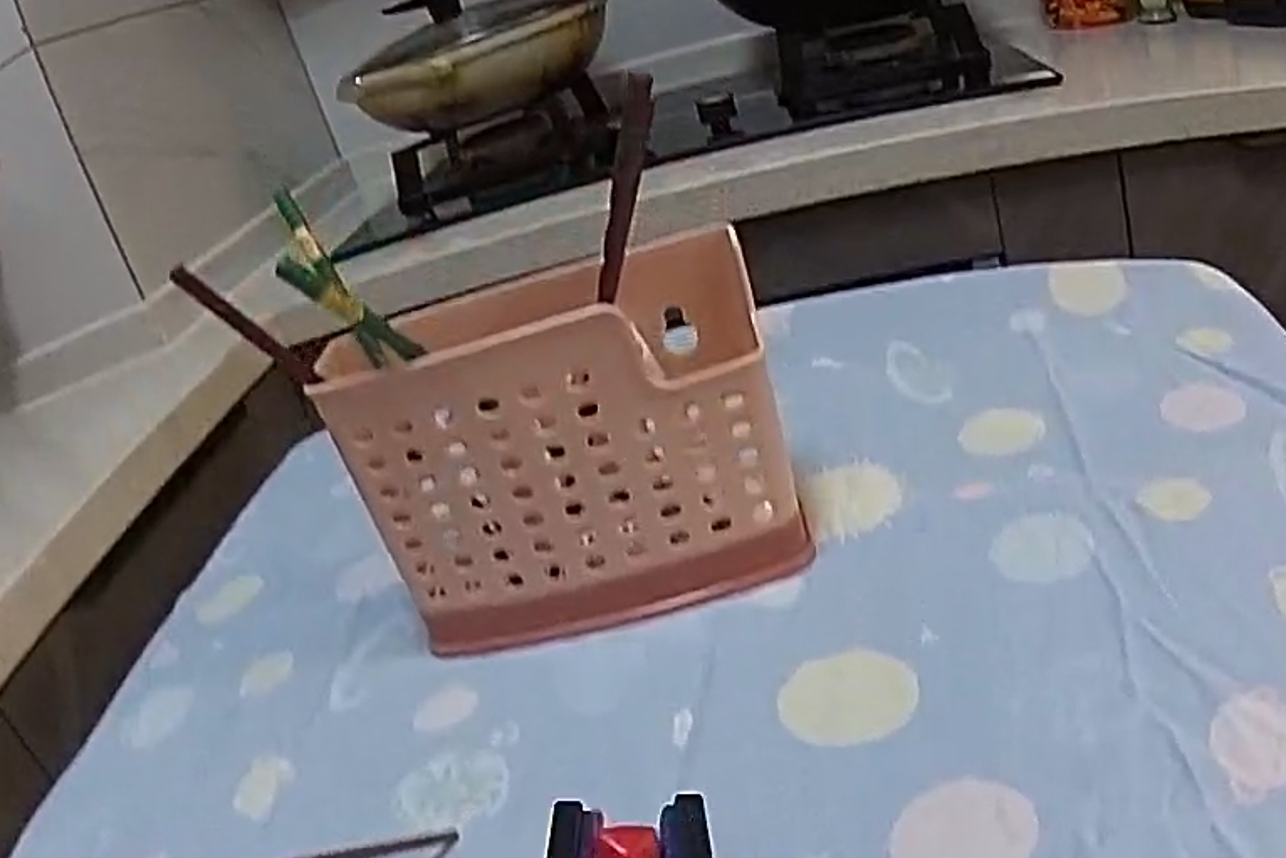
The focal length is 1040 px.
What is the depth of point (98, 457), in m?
0.743
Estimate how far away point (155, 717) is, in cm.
51.6
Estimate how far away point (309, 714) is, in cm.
47.4
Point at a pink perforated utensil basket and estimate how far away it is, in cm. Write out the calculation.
Location: (575, 462)
Edge pixels: (367, 505), (771, 396)
Apparent span = sqrt((771 - 367)**2 + (505 - 396)**2) = 418 px
True span ~ 17.7 cm
Depth = focal length * true span / apparent span = 1040 * 17.7 / 418 = 44.0 cm
